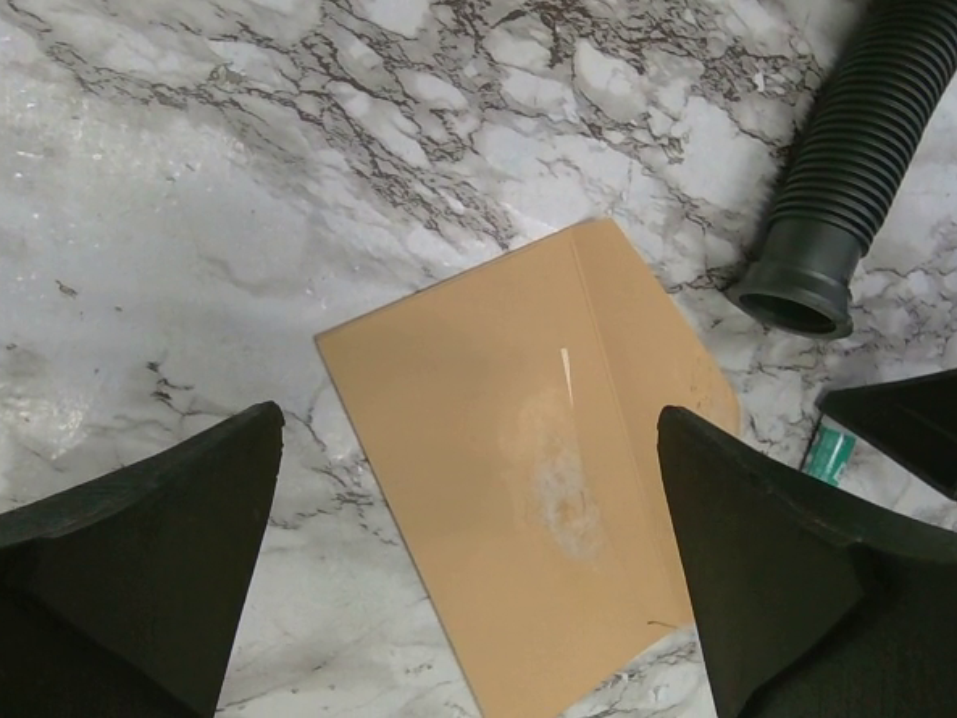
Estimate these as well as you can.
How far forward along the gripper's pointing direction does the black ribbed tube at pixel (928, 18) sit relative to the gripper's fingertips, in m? Estimated 0.206m.
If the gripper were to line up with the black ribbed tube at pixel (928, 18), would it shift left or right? Confirmed: right.
